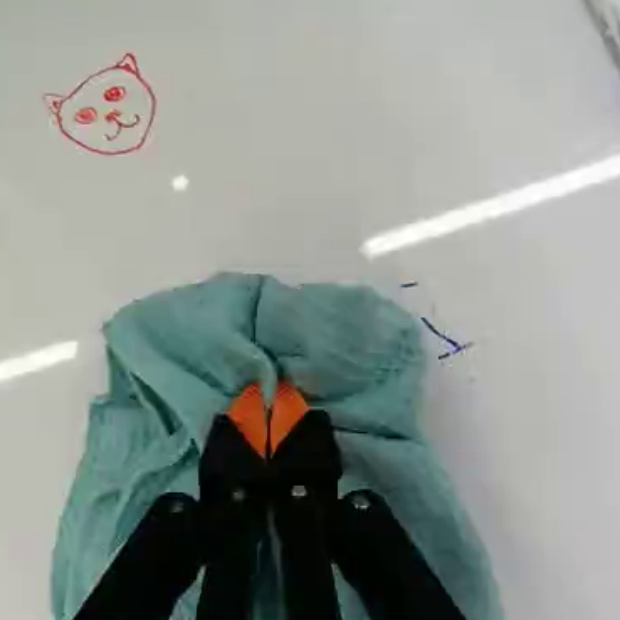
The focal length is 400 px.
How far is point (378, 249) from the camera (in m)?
0.239
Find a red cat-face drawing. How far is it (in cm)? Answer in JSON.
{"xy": [106, 115], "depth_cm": 29.3}
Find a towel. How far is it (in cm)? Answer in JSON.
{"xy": [189, 346], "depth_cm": 19.5}
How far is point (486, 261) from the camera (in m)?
0.228
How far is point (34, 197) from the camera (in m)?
0.280
